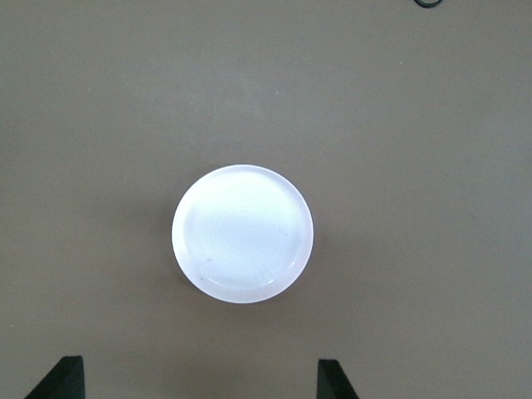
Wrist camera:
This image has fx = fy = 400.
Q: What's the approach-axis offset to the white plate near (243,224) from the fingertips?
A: 37.4 centimetres
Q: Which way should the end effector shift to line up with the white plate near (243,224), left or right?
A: right
